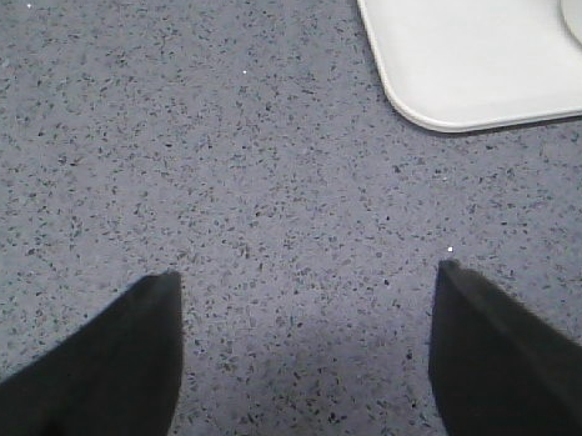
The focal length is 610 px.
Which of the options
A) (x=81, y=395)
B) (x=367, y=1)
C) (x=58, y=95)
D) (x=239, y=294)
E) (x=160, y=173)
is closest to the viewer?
(x=81, y=395)

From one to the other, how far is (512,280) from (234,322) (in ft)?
0.41

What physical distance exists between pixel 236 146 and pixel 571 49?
196 mm

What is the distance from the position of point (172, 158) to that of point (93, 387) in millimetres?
234

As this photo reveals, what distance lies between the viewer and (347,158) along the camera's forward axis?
30.6 cm

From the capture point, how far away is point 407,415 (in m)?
0.25

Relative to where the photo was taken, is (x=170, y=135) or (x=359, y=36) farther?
(x=359, y=36)

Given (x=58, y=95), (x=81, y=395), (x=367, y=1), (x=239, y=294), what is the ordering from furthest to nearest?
(x=367, y=1), (x=58, y=95), (x=239, y=294), (x=81, y=395)

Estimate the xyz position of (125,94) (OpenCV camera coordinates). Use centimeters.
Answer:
(-8.8, -6.6, 32.4)

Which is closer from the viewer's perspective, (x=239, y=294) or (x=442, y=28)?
(x=239, y=294)

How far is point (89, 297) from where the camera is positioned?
275 mm

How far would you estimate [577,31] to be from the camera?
326 millimetres

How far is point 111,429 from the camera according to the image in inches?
3.42

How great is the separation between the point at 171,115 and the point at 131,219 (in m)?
0.06

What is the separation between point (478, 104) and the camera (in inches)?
12.60

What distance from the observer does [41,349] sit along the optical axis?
265 millimetres

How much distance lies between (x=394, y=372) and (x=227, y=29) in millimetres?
207

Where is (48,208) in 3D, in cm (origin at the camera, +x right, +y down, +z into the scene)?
(-11.4, -0.5, 29.4)

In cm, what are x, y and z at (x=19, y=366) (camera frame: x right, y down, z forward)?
(-11.1, 6.0, 26.2)

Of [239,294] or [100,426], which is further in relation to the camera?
[239,294]

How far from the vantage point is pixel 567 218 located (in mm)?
292

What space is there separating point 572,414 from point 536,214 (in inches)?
9.32

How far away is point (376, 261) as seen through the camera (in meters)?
0.28
